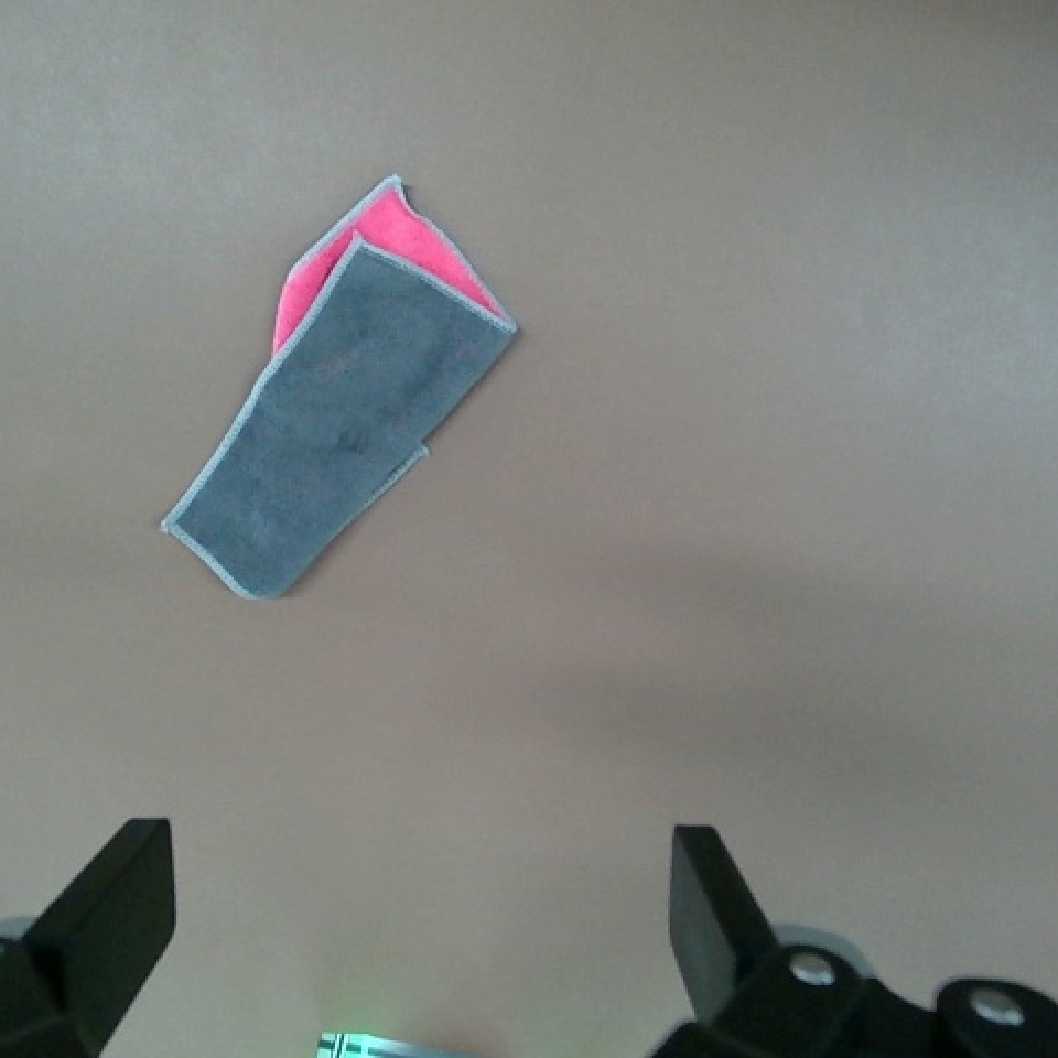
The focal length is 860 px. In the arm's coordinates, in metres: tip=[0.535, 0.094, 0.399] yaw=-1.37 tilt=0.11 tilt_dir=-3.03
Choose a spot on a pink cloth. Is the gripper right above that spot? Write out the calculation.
Pink cloth: at (380, 219)
Going straight down, the gripper lands at: (468, 489)
Offset right in the picture ≈ -0.050 m
Offset up in the picture ≈ 0.166 m
Picture right, in the arm's axes = (cos(yaw), sin(yaw)) = (cos(-1.37), sin(-1.37)) = (0.199, -0.980)
Picture up, in the arm's axes = (-sin(yaw), cos(yaw)) = (0.980, 0.199)
Move = offset right × picture right + offset up × picture up = -0.050 × (0.199, -0.980) + 0.166 × (0.980, 0.199) = (0.153, 0.082) m
Target = tip + move = (0.535, 0.094) + (0.153, 0.082) = (0.688, 0.176) m
Length of the move = √(0.153² + 0.082²) = 0.174 m
Lined up (within 0.02 m)? 0.174 ≥ 0.02, so no
